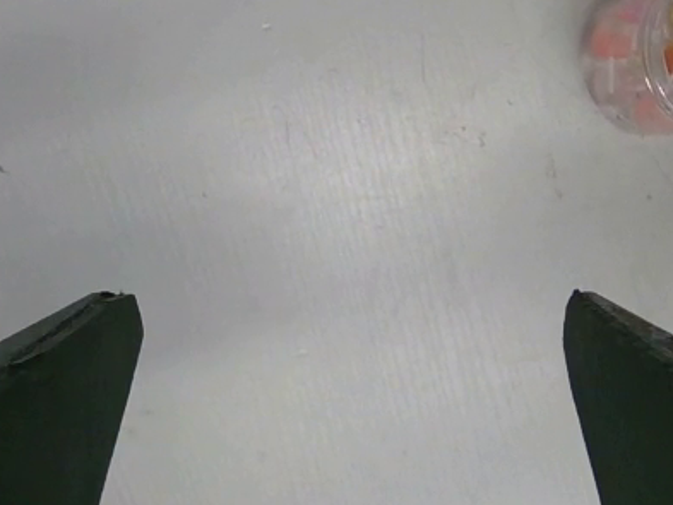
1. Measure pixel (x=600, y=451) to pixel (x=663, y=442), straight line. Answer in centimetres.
about 2.8 centimetres
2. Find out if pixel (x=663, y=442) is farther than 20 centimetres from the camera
no
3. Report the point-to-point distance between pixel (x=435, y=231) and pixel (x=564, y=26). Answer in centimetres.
about 12.7 centimetres
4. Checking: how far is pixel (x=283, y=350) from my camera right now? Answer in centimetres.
about 37.0 centimetres
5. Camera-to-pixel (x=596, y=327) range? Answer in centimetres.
about 12.8 centimetres
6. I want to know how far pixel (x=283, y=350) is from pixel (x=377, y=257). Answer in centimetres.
about 6.5 centimetres
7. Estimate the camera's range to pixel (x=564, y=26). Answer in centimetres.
about 37.8 centimetres
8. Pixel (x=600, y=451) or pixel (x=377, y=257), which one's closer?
pixel (x=600, y=451)
